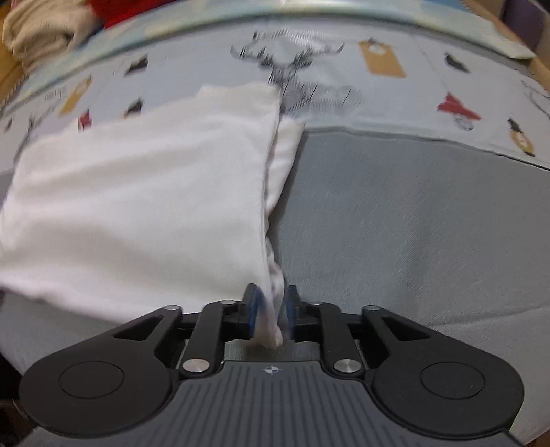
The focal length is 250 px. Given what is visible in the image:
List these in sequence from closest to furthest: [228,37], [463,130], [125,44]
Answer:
[463,130]
[228,37]
[125,44]

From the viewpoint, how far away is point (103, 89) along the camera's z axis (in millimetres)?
362

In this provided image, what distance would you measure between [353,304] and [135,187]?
0.209 metres

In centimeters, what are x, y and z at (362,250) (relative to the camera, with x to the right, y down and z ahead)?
(7.3, 1.7, 20.1)

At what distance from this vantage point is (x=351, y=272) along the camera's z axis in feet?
0.640

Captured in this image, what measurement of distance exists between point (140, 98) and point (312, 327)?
398 mm

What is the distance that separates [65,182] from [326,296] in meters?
0.298

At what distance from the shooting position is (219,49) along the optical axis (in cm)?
35.2

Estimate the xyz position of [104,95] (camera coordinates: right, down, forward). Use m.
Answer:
(-0.308, -0.249, 0.352)

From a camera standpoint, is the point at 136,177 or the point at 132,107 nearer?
the point at 136,177

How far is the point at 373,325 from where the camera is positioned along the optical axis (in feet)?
0.242

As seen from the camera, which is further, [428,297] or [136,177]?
[136,177]

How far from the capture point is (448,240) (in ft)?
0.640

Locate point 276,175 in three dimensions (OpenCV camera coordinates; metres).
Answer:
(0.004, -0.048, 0.220)

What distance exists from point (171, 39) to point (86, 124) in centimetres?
26.2

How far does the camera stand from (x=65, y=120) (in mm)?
345

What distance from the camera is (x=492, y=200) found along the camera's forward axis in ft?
0.668

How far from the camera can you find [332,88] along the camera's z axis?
11.11 inches

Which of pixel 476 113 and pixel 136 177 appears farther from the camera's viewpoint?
pixel 476 113

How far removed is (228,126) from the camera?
244 mm

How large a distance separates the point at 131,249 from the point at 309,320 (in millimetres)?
155

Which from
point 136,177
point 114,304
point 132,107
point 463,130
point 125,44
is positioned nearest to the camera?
point 114,304

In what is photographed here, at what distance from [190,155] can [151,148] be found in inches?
1.95
